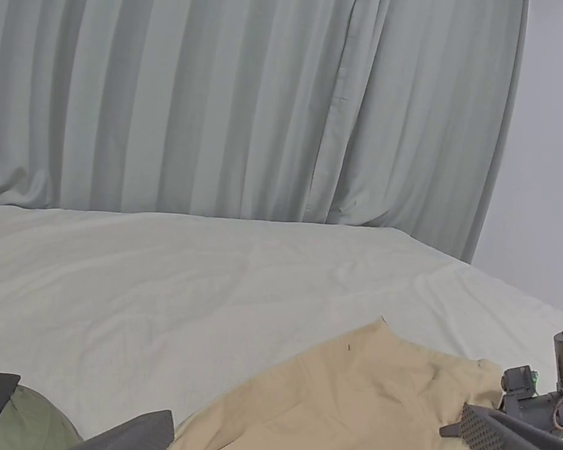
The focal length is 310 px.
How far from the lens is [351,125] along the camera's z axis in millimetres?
1318

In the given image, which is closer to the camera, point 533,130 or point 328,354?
point 328,354

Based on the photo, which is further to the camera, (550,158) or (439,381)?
(550,158)

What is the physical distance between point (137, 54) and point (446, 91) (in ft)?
4.825

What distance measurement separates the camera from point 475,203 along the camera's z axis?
1.849 meters

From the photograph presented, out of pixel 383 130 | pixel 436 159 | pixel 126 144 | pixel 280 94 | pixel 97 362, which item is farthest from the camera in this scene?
pixel 436 159

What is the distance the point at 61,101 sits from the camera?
871mm

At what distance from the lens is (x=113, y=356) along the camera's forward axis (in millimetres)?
361

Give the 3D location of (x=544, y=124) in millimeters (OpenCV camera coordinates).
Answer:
(1670, -704, 1572)

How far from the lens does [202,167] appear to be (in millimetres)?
1151

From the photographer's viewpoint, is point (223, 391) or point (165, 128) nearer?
point (223, 391)

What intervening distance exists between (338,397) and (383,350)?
0.525ft

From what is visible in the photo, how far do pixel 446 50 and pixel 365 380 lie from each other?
1.729m

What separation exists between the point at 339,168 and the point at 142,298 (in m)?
1.054

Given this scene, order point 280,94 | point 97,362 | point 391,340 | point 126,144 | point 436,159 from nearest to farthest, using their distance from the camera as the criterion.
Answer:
point 97,362
point 391,340
point 126,144
point 280,94
point 436,159

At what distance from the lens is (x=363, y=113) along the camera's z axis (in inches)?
54.16

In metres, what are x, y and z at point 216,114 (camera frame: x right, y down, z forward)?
(-0.239, -0.402, 1.109)

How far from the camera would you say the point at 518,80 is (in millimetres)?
1673

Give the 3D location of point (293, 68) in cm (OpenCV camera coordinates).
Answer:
(3.9, -62.7, 118.4)

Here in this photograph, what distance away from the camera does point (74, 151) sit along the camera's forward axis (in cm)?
93.8

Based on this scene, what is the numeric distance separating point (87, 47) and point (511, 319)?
1501mm

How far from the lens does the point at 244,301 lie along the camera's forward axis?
57.9 cm

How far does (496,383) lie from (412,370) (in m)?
0.136
